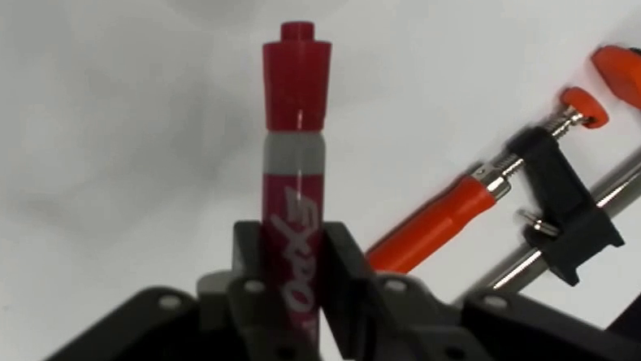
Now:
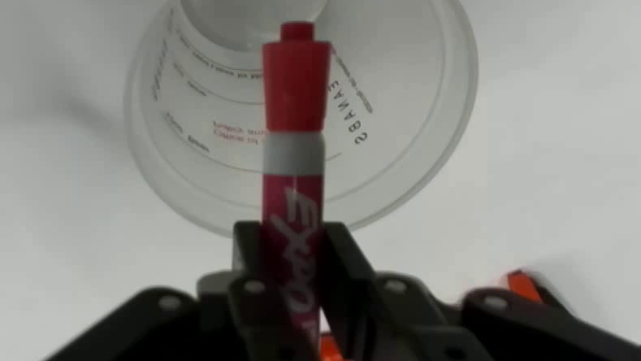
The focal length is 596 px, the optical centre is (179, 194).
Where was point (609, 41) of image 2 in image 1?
out of view
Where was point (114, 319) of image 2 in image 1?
on the gripper
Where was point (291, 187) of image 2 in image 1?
moved
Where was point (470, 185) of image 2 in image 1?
out of view
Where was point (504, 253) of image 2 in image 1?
[584, 23]
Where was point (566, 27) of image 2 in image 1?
out of view
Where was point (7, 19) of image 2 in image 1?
out of view
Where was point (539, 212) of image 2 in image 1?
out of view
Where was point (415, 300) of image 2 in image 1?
on the gripper
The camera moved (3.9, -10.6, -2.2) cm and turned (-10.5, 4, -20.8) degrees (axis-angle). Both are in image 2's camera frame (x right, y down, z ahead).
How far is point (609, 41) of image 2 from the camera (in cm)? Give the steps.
Match in image 1: out of view, so can't triangulate
Estimated depth ≈ 27.0 cm
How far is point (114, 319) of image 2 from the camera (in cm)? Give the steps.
Match in image 1: it moves with the camera, so can't triangulate
Estimated depth ≈ 11.4 cm
